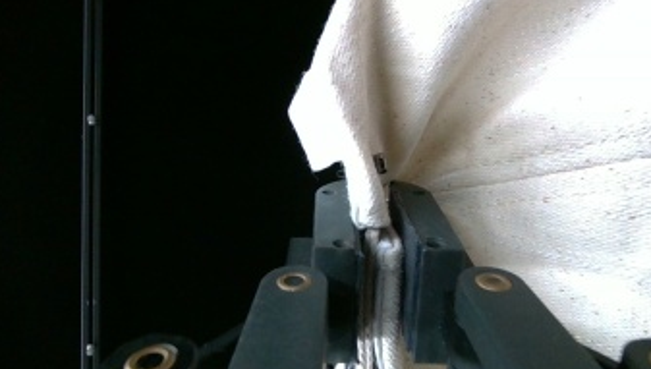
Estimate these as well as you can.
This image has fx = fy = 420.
Prompt: please estimate depth for the spot at x=6, y=141
[cm]
Response: 90 centimeters

Prompt: Please give distance of the spot at x=294, y=184 from the spot at x=141, y=161. [cm]
Response: 41 centimeters

Prompt: distance from camera to the spot at x=294, y=184? [cm]
Response: 122 centimeters

Prompt: What's the camera depth reading for the spot at x=277, y=192? [cm]
Response: 119 centimeters

Prompt: Distance of the spot at x=6, y=141 relative to the spot at x=277, y=192? [cm]
Response: 63 centimeters

Prompt: What is the distance between the spot at x=226, y=317 and the spot at x=134, y=39, measured point to point? [cm]
Response: 74 centimeters

